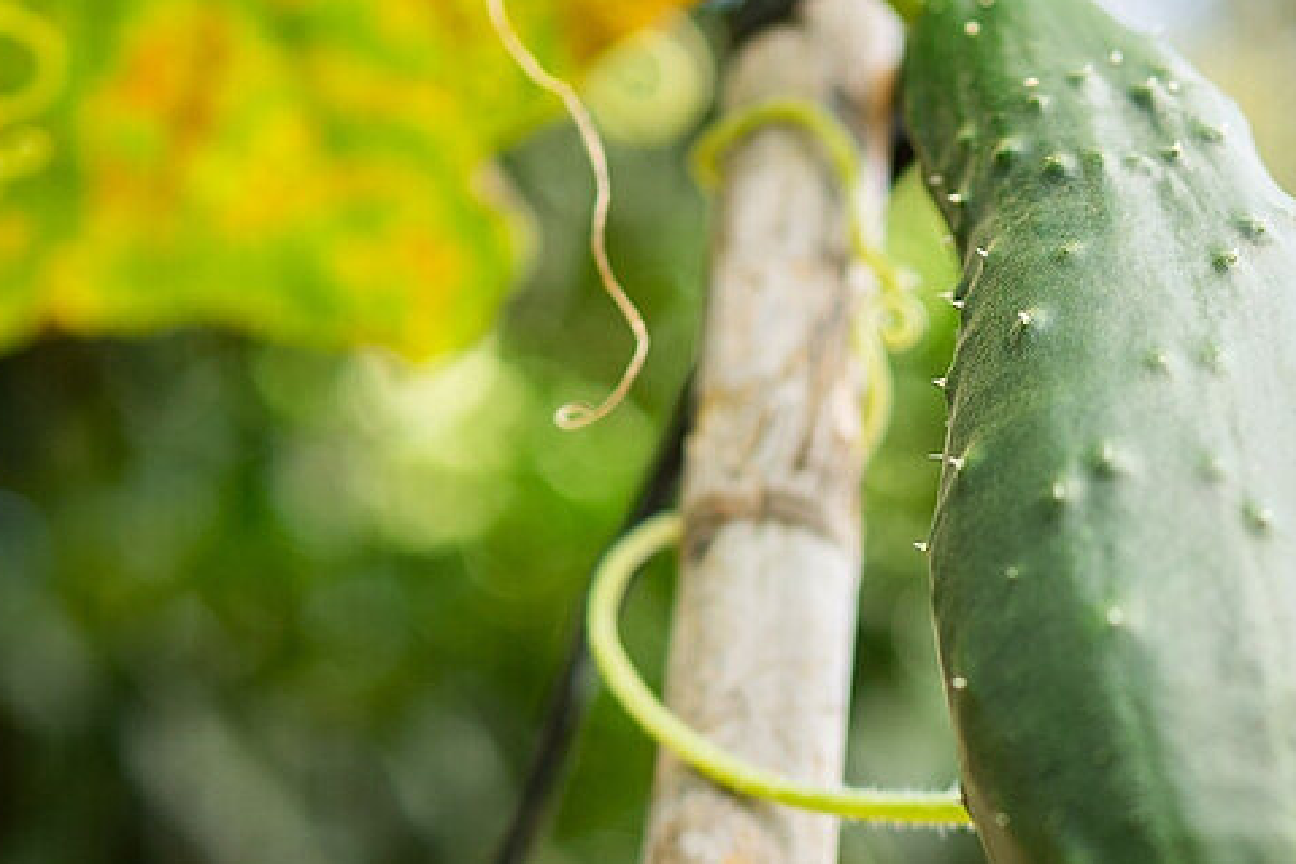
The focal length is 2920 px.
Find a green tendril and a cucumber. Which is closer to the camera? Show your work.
Green tendril: at (706, 743), depth: about 32.6 cm
Cucumber: at (1189, 584), depth: about 24.5 cm
Compare the depths: 24.5 < 32.6
Closer to the camera: cucumber
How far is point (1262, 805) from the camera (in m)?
0.238
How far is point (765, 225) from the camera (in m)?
0.369
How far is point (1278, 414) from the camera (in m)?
0.259
